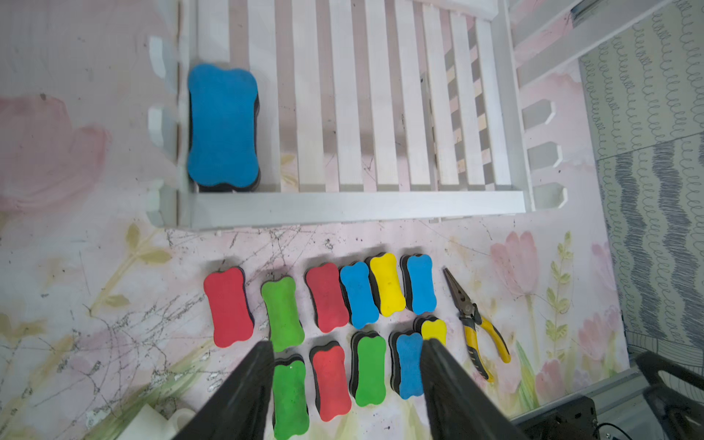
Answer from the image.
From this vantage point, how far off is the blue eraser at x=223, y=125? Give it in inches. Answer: 5.8 inches
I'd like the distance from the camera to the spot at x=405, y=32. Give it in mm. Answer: 221 millimeters
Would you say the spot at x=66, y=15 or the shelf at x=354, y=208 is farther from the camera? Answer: The spot at x=66, y=15
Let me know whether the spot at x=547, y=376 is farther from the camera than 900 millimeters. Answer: No
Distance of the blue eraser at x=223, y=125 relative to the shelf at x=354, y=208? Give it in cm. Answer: 9.5 centimeters
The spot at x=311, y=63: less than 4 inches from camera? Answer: No
